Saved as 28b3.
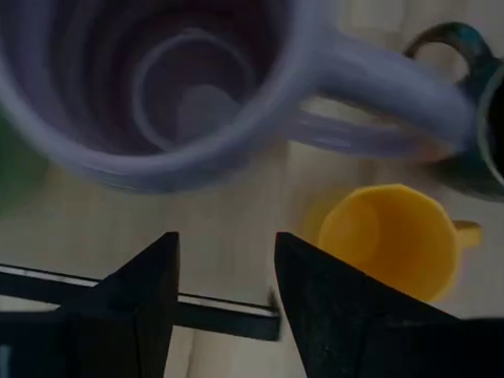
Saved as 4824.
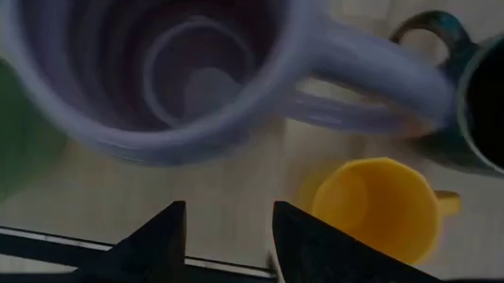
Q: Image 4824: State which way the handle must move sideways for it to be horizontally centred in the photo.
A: left
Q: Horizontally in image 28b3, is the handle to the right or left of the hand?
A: right
